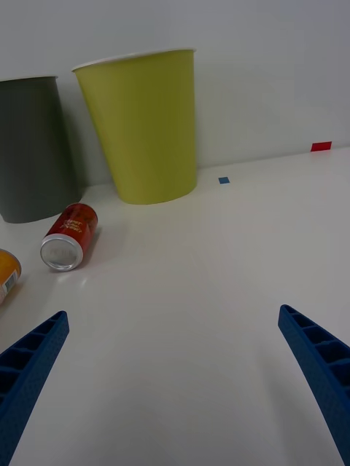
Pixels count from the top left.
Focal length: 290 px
Panning which way, right or left, would be a mistake if you want the gray bin at x=36, y=170 centred in the shot?
Answer:
right
Would the horizontal pixel coordinate of the centre be smaller than that of the gray bin at x=36, y=170?
Answer:
no
